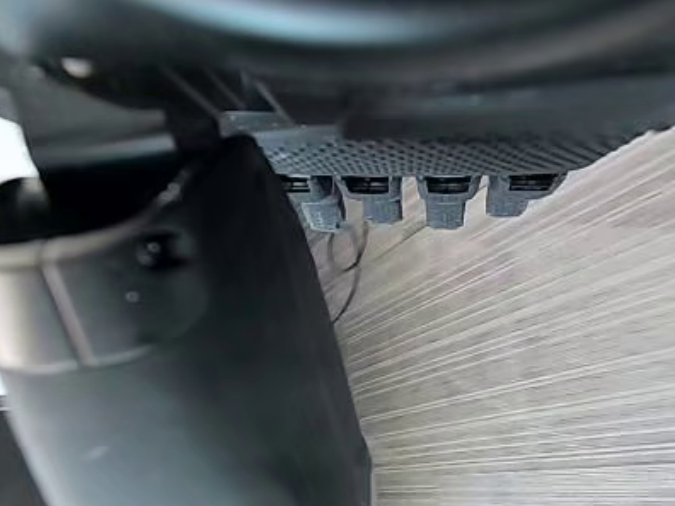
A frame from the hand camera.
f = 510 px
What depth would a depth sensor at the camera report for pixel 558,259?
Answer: About 763 mm.
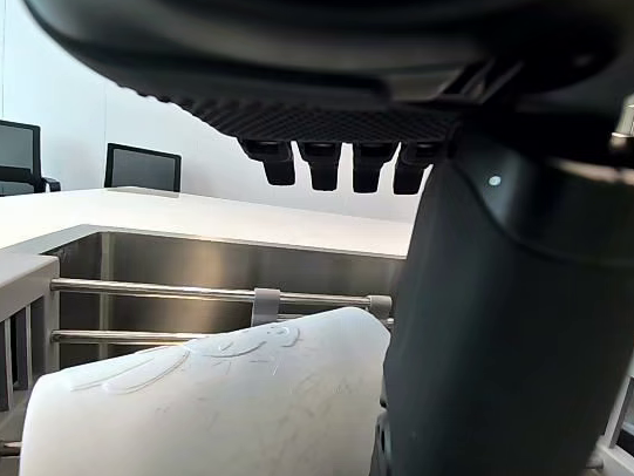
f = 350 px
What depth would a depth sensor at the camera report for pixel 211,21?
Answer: About 45 mm.
